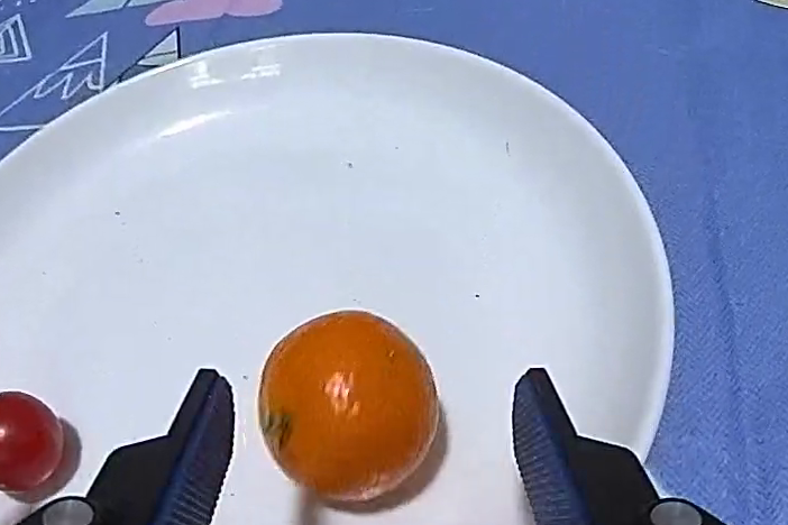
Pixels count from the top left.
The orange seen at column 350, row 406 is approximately 1.7 inches in width.
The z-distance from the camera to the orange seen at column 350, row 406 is 5.8 inches.
